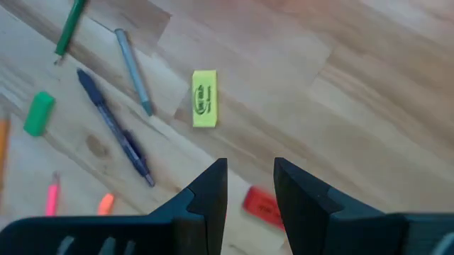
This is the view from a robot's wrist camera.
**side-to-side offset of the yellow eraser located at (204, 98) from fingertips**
0.034m left.

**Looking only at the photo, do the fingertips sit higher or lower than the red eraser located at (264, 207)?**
Higher.

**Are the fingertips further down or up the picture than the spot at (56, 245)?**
Up.

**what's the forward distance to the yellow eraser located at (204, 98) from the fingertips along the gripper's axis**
0.100m.

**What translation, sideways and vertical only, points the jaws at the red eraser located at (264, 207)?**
0.017m right / 0.075m down.

